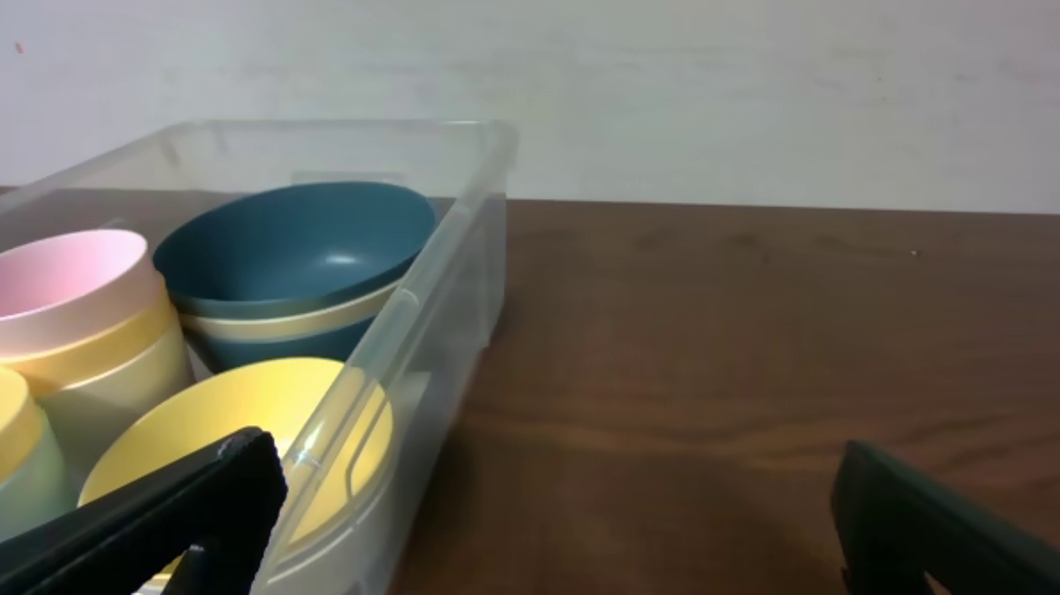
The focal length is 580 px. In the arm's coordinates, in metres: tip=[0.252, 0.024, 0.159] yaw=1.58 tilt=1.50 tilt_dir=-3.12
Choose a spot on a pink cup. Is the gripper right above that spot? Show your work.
Pink cup: at (77, 280)
Spot straight below the gripper: below the image
Error right in the image ≈ -0.214 m
Error up in the image ≈ 0.152 m
Image right, in the arm's axes = (cos(yaw), sin(yaw)) = (cos(1.58), sin(1.58)) = (-0.009, 1.000)
Image up, in the arm's axes = (-sin(yaw), cos(yaw)) = (-1.000, -0.009)
Move = error right * image right + error up * image up = -0.214 * (-0.009, 1.000) + 0.152 * (-1.000, -0.009) = (-0.150, -0.215) m
Goal = tip + move = (0.252, 0.024) + (-0.150, -0.215) = (0.102, -0.191) m
Length of the move = sqrt((-0.150)^2 + (-0.215)^2) = 0.262 m
Lined up (within 0.02 m)? 0.262 >= 0.02, so no
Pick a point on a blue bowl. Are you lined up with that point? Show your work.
Blue bowl: at (291, 250)
Spot straight below the gripper: below the image
Error right in the image ≈ -0.187 m
Error up in the image ≈ 0.286 m
Image right, in the arm's axes = (cos(yaw), sin(yaw)) = (cos(1.58), sin(1.58)) = (-0.009, 1.000)
Image up, in the arm's axes = (-sin(yaw), cos(yaw)) = (-1.000, -0.009)
Move = error right * image right + error up * image up = -0.187 * (-0.009, 1.000) + 0.286 * (-1.000, -0.009) = (-0.284, -0.190) m
Goal = tip + move = (0.252, 0.024) + (-0.284, -0.190) = (-0.032, -0.166) m
Length of the move = sqrt((-0.284)^2 + (-0.190)^2) = 0.342 m
Lined up (within 0.02 m)? 0.342 >= 0.02, so no
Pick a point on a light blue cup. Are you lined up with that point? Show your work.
Light blue cup: at (32, 497)
Spot straight below the gripper: below the image
Error right in the image ≈ -0.192 m
Error up in the image ≈ 0.074 m
Image right, in the arm's axes = (cos(yaw), sin(yaw)) = (cos(1.58), sin(1.58)) = (-0.009, 1.000)
Image up, in the arm's axes = (-sin(yaw), cos(yaw)) = (-1.000, -0.009)
Move = error right * image right + error up * image up = -0.192 * (-0.009, 1.000) + 0.074 * (-1.000, -0.009) = (-0.072, -0.193) m
Goal = tip + move = (0.252, 0.024) + (-0.072, -0.193) = (0.180, -0.169) m
Length of the move = sqrt((-0.072)^2 + (-0.193)^2) = 0.206 m
Lined up (within 0.02 m)? 0.206 >= 0.02, so no
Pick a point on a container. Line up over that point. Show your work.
Container: at (200, 164)
Spot straight below the gripper: below the image
Error right in the image ≈ -0.271 m
Error up in the image ≈ 0.350 m
Image right, in the arm's axes = (cos(yaw), sin(yaw)) = (cos(1.58), sin(1.58)) = (-0.009, 1.000)
Image up, in the arm's axes = (-sin(yaw), cos(yaw)) = (-1.000, -0.009)
Move = error right * image right + error up * image up = -0.271 * (-0.009, 1.000) + 0.350 * (-1.000, -0.009) = (-0.348, -0.274) m
Goal = tip + move = (0.252, 0.024) + (-0.348, -0.274) = (-0.096, -0.250) m
Length of the move = sqrt((-0.348)^2 + (-0.274)^2) = 0.443 m
Lined up already (within 0.02 m)? 0.443 >= 0.02, so no
